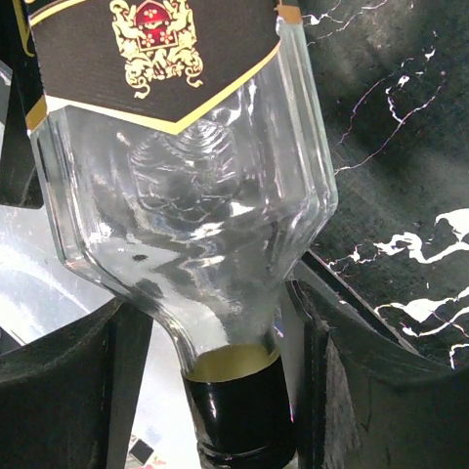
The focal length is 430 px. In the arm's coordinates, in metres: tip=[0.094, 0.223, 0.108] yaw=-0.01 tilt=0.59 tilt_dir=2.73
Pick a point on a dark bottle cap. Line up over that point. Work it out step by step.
Dark bottle cap: pixel (241, 412)
Going straight down, the gripper lands at: (323, 173)
Offset right in the image ≈ 0.031 m, ignoring height (the point only appears left of the landing spot because of the viewpoint)
Offset up in the image ≈ 0.001 m
Image right, in the arm's axes = (cos(yaw), sin(yaw)) = (cos(-0.01), sin(-0.01)) = (1.000, -0.010)
Image up, in the arm's axes = (-sin(yaw), cos(yaw)) = (0.010, 1.000)
Move = offset right * image right + offset up * image up = 0.031 * (1.000, -0.010) + 0.001 * (0.010, 1.000) = (0.031, 0.001) m
New position = tip + move = (0.094, 0.223) + (0.031, 0.001) = (0.125, 0.224) m
Distance to move = sqrt(0.031^2 + 0.001^2) = 0.031 m
Lined up before the move (within 0.02 m)? 0.031 >= 0.02, so no
